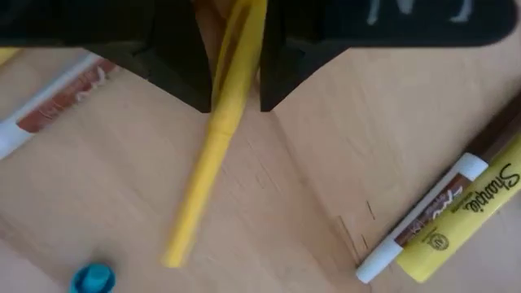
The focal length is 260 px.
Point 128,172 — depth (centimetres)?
11.3 centimetres
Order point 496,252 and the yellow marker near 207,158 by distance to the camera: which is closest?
the yellow marker near 207,158
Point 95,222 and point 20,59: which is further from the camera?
point 95,222
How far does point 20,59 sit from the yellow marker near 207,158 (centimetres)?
7.6 centimetres
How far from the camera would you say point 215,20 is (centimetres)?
9.4 centimetres
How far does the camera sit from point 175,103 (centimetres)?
10.7 centimetres
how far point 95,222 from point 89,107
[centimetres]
5.3 centimetres
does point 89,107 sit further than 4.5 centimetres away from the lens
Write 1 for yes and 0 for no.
1
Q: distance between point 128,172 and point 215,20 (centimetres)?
7.2 centimetres
